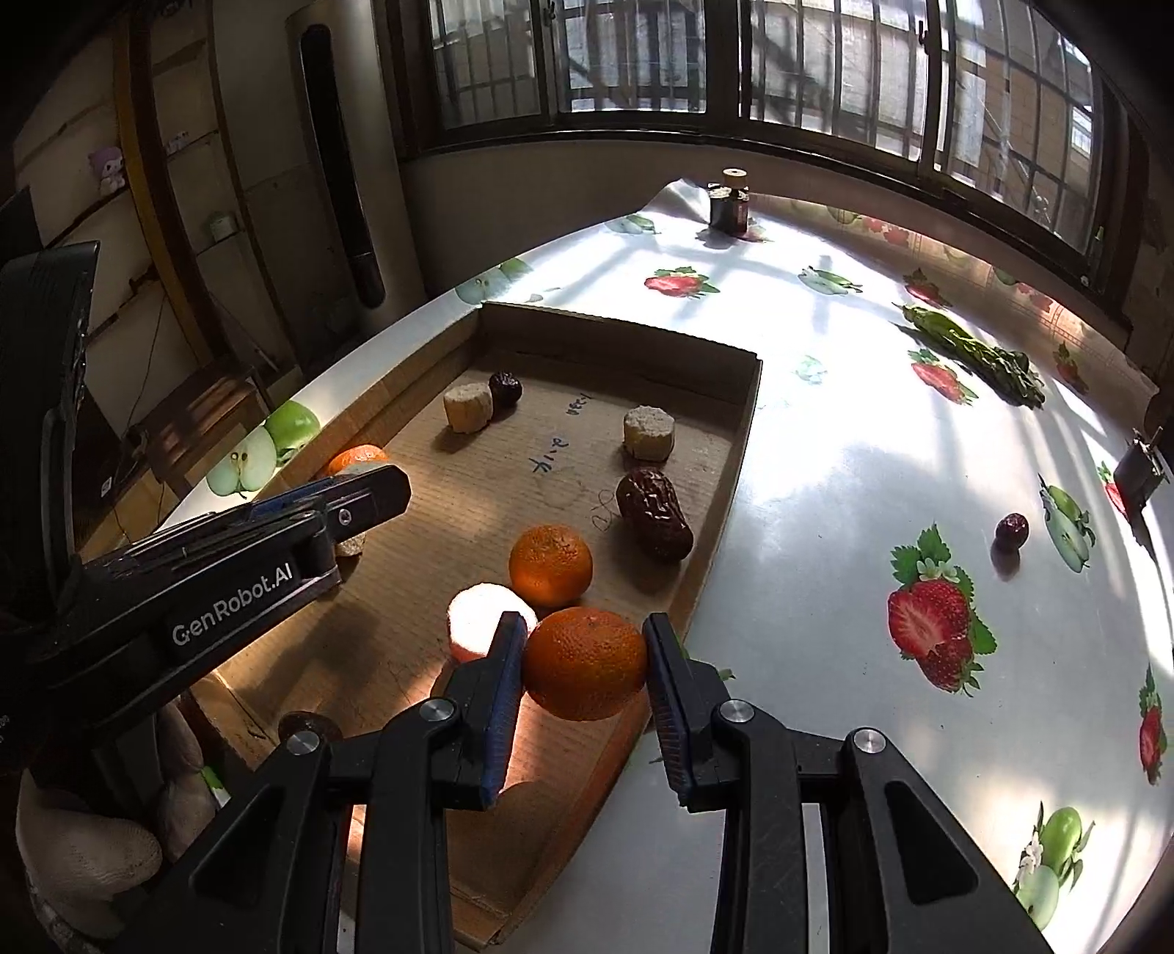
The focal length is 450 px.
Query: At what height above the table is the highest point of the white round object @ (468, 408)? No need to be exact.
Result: 2 centimetres
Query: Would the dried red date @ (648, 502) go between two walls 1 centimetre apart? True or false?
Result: false
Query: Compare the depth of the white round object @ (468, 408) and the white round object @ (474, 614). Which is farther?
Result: the white round object @ (468, 408)
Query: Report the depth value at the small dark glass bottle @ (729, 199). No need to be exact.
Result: 49 centimetres
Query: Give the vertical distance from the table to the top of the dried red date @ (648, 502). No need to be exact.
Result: 3 centimetres
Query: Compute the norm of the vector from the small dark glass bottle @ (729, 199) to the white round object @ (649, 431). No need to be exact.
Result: 49 centimetres
